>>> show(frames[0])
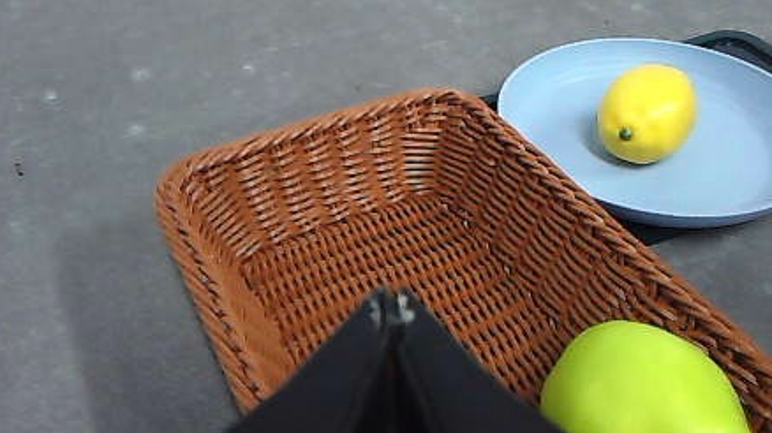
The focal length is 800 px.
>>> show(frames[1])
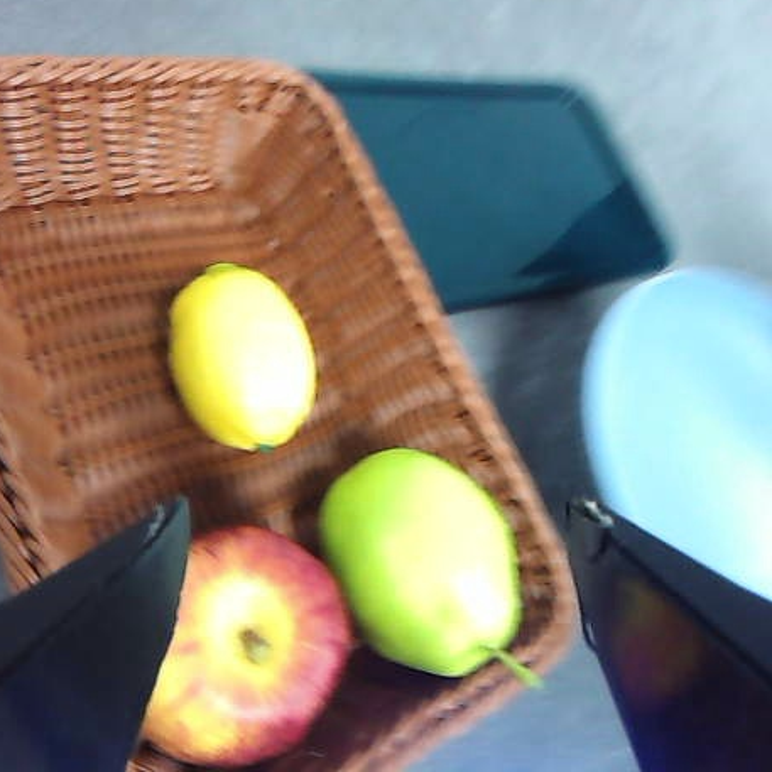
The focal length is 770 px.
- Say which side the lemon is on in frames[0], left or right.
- right
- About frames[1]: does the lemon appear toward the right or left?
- left
